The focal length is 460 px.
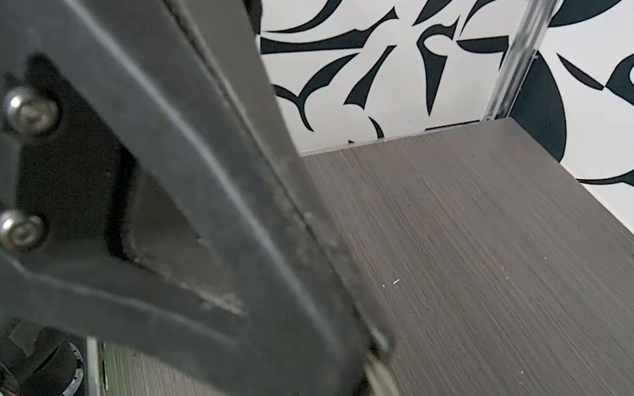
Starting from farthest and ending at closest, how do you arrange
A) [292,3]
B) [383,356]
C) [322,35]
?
[322,35], [292,3], [383,356]

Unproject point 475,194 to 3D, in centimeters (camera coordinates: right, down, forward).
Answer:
(23.6, -0.4, 68.9)

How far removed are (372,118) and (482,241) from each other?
0.298 metres

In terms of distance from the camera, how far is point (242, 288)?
6.2cm

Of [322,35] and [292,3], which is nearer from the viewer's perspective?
[292,3]

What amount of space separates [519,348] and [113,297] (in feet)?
1.739

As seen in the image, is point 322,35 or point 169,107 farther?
point 322,35

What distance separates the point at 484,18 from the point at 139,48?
2.631 ft

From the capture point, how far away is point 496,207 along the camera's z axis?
0.672 m

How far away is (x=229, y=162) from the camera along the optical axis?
0.204 feet

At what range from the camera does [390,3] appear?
2.240 feet

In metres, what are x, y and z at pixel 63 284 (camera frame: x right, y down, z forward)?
(-0.044, 0.014, 0.079)

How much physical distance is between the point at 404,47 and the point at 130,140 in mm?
730

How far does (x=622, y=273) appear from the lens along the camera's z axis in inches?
23.90

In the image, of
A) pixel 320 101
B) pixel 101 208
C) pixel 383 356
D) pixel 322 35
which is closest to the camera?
pixel 383 356

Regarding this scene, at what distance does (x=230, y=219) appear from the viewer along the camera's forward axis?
0.200 ft

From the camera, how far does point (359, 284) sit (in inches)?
2.54

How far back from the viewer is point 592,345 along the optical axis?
0.526 meters

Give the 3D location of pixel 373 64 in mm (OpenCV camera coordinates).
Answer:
(90, -199, 743)

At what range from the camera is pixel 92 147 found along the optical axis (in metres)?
0.082

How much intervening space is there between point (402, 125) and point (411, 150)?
11.7 centimetres
